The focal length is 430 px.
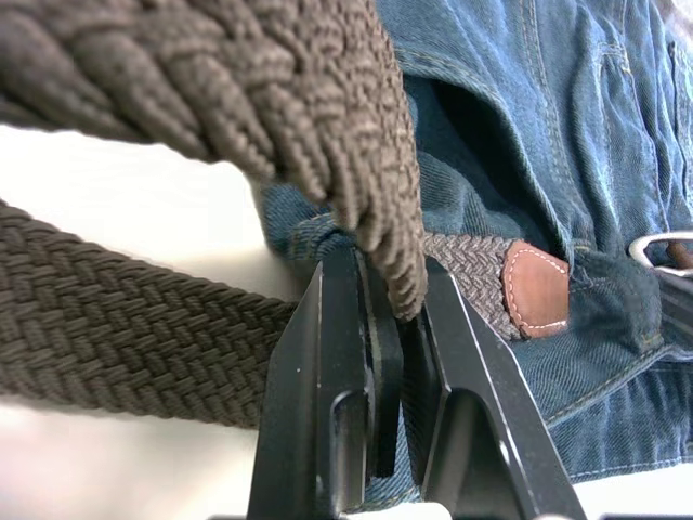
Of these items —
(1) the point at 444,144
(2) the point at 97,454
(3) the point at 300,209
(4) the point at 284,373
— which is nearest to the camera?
(4) the point at 284,373

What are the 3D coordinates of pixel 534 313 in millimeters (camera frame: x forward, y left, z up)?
(137, -62, -18)

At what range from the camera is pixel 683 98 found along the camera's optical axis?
0.300 metres

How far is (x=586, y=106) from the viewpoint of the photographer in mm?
216

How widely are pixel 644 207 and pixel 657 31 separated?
173 millimetres

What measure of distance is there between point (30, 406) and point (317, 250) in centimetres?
6.6

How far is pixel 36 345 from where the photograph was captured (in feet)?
0.264

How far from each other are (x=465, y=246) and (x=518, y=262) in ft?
0.074

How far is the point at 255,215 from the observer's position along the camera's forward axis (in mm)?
115

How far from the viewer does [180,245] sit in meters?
0.103

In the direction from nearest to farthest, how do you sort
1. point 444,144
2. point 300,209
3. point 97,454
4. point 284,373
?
point 284,373, point 97,454, point 300,209, point 444,144

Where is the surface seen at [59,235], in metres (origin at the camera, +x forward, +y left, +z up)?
(0.086, 0.058, 0.004)

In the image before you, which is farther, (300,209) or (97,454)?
(300,209)

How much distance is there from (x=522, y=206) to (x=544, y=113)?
0.072 m

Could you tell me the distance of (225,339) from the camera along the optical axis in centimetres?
9.8

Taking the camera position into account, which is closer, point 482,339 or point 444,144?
point 482,339

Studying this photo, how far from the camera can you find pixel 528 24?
22.1 centimetres

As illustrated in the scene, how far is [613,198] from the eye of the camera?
21.5 centimetres

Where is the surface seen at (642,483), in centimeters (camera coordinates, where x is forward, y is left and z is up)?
(18.7, -13.4, -10.1)

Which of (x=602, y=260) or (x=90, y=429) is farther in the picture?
(x=602, y=260)

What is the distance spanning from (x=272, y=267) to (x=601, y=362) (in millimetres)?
128

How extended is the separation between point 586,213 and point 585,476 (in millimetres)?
110

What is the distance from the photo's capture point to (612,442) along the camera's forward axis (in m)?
0.170
